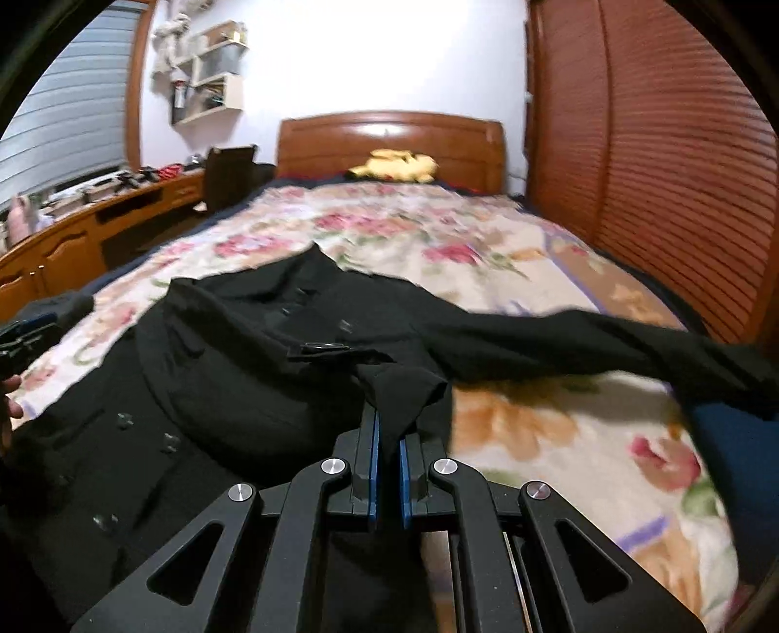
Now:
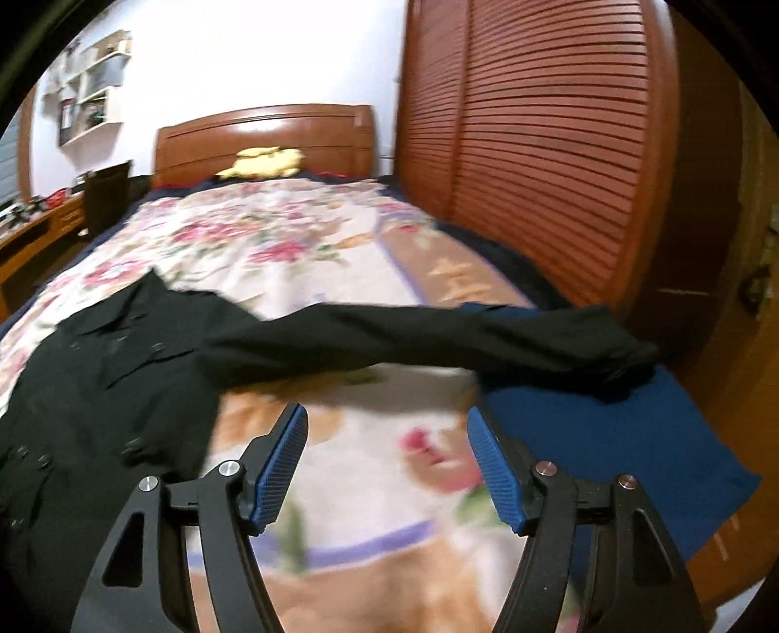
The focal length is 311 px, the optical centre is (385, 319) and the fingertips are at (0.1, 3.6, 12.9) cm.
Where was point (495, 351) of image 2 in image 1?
[712, 367]
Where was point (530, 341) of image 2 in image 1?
[730, 361]
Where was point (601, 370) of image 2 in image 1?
[765, 393]
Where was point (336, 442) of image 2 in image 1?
[579, 445]
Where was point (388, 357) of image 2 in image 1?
[625, 365]
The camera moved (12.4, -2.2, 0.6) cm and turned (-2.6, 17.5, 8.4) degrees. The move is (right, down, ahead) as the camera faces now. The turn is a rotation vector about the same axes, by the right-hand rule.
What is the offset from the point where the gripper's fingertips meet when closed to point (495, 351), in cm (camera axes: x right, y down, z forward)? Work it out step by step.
Match in image 1: (712, 367)
Lens distortion: too large to triangulate
Depth by eye ≈ 20.8 cm
Right of the camera ≈ 7.7 cm
Down from the camera ≈ 2.3 cm
From the fingertips = (right, down, depth) - fingertips = (7.7, 2.3, 20.8) - (0.1, 3.6, 12.9) = (7.6, -1.3, 7.9) cm
Between the fingers? no
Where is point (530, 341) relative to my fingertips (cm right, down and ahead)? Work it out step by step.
Match in image 1: (730, 361)
Lens distortion: too large to triangulate
Depth by eye ≈ 20.7 cm
Right of the camera ≈ 10.5 cm
Down from the camera ≈ 1.6 cm
From the fingertips = (right, down, depth) - fingertips = (10.5, 1.6, 20.7) - (0.1, 3.6, 12.9) = (10.4, -2.0, 7.8) cm
Between the fingers? no
